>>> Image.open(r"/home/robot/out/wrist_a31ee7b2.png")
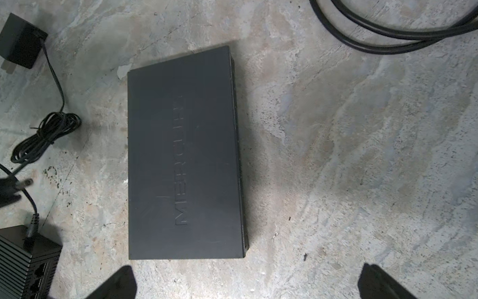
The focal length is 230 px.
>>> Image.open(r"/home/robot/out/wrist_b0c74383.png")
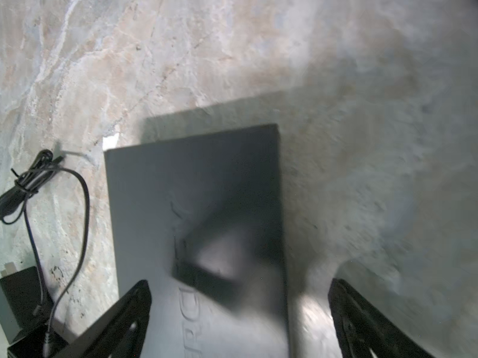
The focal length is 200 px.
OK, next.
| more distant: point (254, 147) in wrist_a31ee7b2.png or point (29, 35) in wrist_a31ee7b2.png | point (29, 35) in wrist_a31ee7b2.png |
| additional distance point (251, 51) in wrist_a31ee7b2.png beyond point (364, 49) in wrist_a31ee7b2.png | 3.3 cm |
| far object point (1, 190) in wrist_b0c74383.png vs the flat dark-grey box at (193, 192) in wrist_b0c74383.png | point (1, 190) in wrist_b0c74383.png |
